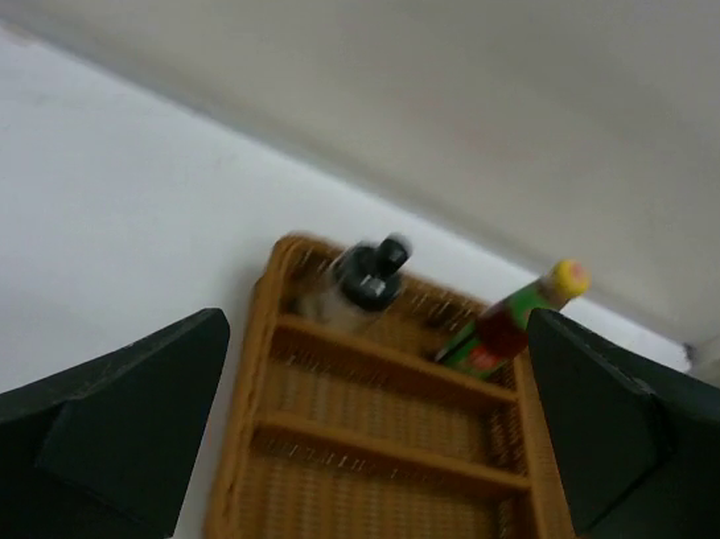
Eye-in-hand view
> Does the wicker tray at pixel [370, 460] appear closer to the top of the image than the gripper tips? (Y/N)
N.
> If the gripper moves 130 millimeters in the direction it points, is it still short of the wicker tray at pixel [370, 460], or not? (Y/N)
N.
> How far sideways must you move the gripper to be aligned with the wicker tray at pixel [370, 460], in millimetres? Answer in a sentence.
My estimate is 12 millimeters left.
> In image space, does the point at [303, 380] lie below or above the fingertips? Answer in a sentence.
In the image, the point at [303, 380] is below the fingertips.
